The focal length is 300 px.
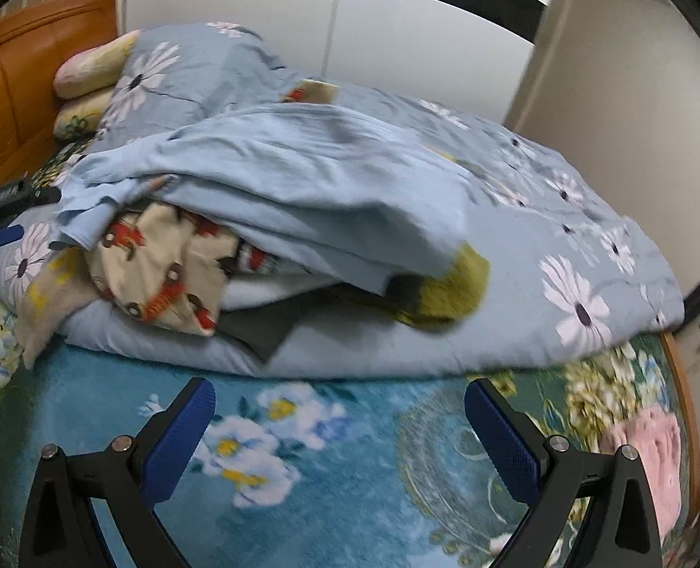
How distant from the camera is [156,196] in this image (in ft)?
0.785

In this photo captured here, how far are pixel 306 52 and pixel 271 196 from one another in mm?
1400

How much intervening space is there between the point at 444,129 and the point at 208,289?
87.7cm

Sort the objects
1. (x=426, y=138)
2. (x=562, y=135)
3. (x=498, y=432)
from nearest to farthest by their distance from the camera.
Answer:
(x=498, y=432)
(x=426, y=138)
(x=562, y=135)

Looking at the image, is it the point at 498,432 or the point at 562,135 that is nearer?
the point at 498,432

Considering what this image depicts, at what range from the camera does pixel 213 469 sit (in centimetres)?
23.8

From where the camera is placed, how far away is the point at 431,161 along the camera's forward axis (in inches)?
8.70

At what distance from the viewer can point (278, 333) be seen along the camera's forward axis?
11.69 inches

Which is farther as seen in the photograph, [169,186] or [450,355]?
[450,355]

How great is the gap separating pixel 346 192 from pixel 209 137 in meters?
0.159

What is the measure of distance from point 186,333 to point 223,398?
0.082 metres

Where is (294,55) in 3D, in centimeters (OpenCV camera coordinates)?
(-26.2, -113.7, 112.6)

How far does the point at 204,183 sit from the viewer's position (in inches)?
9.33

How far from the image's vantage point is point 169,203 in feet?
0.787

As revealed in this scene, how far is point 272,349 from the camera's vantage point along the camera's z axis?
29.2 centimetres

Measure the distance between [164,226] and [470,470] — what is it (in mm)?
426

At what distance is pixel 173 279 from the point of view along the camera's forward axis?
244 millimetres

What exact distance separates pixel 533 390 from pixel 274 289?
15.29 inches

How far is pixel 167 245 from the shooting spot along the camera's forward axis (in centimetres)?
24.1

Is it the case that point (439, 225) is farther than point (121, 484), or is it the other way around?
point (439, 225)

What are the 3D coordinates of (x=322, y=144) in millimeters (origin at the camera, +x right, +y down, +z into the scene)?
(-24, -124, 242)

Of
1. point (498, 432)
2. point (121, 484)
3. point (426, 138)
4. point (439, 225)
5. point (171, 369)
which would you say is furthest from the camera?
point (426, 138)

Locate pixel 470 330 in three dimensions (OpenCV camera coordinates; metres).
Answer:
(0.153, 0.058, 0.350)
